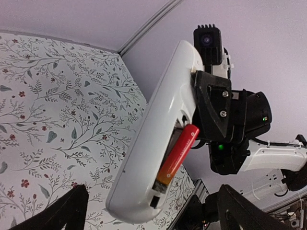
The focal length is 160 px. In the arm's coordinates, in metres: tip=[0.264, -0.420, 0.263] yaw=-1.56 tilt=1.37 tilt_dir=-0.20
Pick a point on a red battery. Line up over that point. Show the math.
Red battery: pixel (178, 152)
Where the gripper would land: (152, 197)
Gap right in the image ≈ -0.002 m
Gap up in the image ≈ 0.023 m
Image right, in the arm's axes = (cos(yaw), sin(yaw)) = (cos(-1.56), sin(-1.56)) = (0.011, -1.000)
Image up, in the arm's axes = (-sin(yaw), cos(yaw)) = (1.000, 0.011)
Move = gap right * image right + gap up * image up = -0.002 * (0.011, -1.000) + 0.023 * (1.000, 0.011) = (0.023, 0.002) m
New position = tip + move = (0.264, -0.420) + (0.023, 0.002) = (0.287, -0.418) m
Distance to move = sqrt(0.023^2 + 0.002^2) = 0.023 m
Lined up already (within 0.02 m)? 0.023 >= 0.02, so no
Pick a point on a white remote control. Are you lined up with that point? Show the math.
White remote control: pixel (149, 144)
Where the gripper would land: (152, 197)
Gap right in the image ≈ -0.025 m
Gap up in the image ≈ 0.018 m
Image right, in the arm's axes = (cos(yaw), sin(yaw)) = (cos(-1.56), sin(-1.56)) = (0.011, -1.000)
Image up, in the arm's axes = (-sin(yaw), cos(yaw)) = (1.000, 0.011)
Move = gap right * image right + gap up * image up = -0.025 * (0.011, -1.000) + 0.018 * (1.000, 0.011) = (0.018, 0.025) m
New position = tip + move = (0.264, -0.420) + (0.018, 0.025) = (0.282, -0.395) m
Distance to move = sqrt(0.018^2 + 0.025^2) = 0.031 m
Lined up (within 0.02 m)? 0.031 >= 0.02, so no
